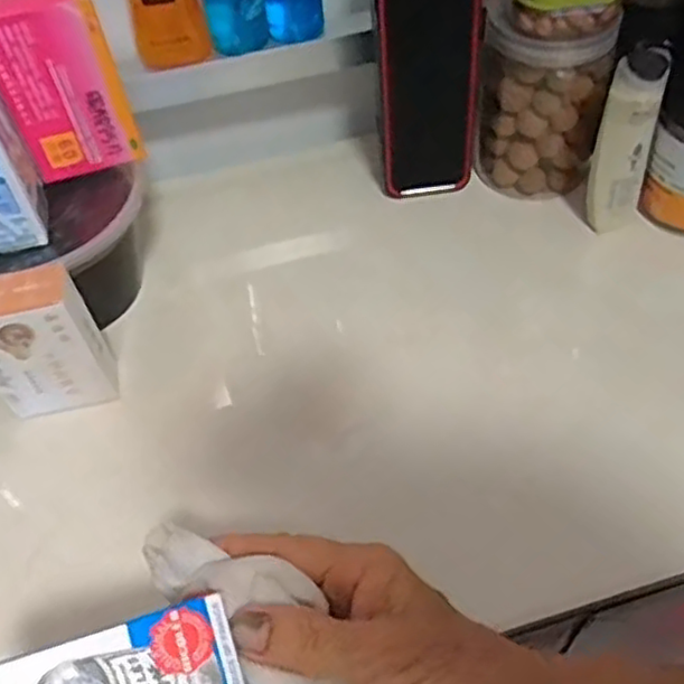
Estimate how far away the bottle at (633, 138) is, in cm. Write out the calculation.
Edges: (649, 44), (601, 233)
True size ≈ 12.1 cm
Apparent size = √((649 - 601)² + (233 - 44)²) = 195 px
Focal length ≈ 750 px
Depth = focal length × true size / apparent size = 750 × 12.1 / 195 = 46.5 cm
